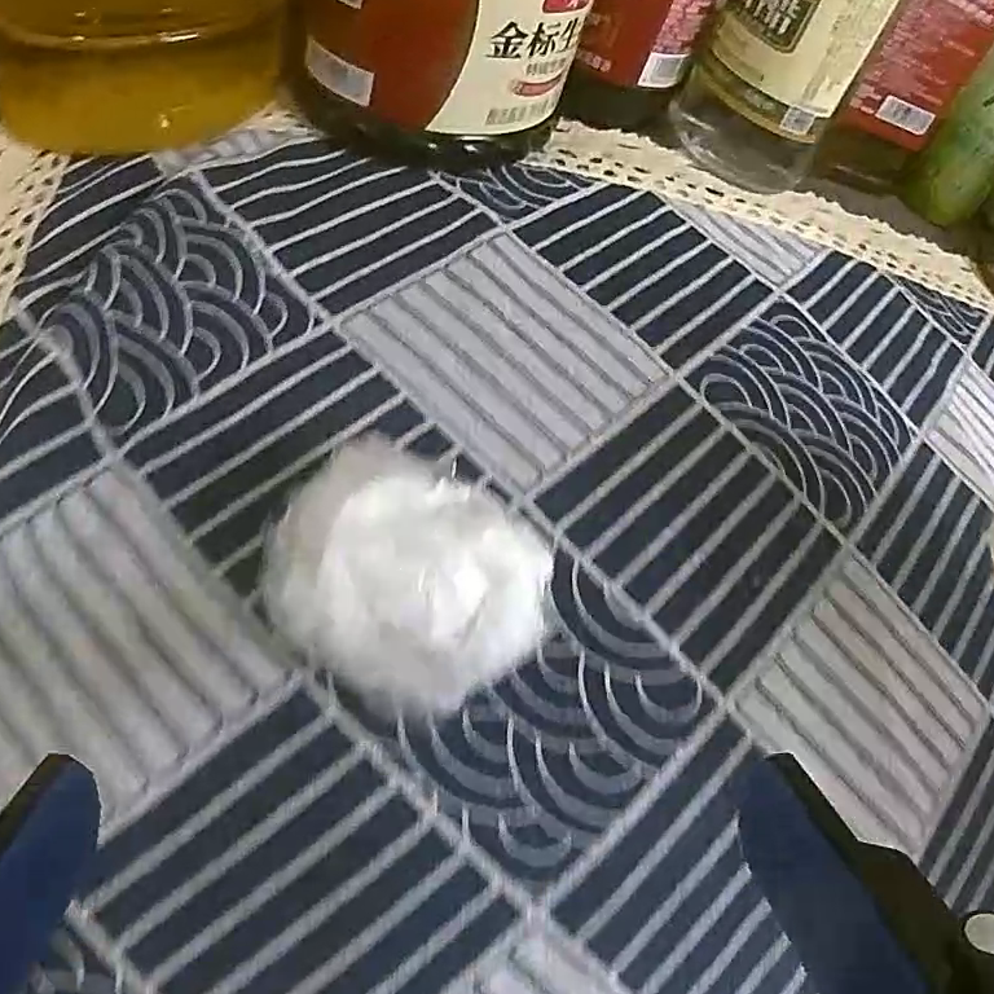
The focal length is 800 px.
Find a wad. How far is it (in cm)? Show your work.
Location: (407, 590)
Endpoints: (294, 496), (518, 665)
Size in pixels = √((518 - 294)² + (665 - 496)²) = 281 px
Real size ≈ 5.7 cm
Depth = focal length · real size / size in pixels = 800 · 5.7 / 281 = 16.2 cm
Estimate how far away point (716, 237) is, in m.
0.275
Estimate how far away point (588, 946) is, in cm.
16.0
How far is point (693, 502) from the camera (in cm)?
21.8
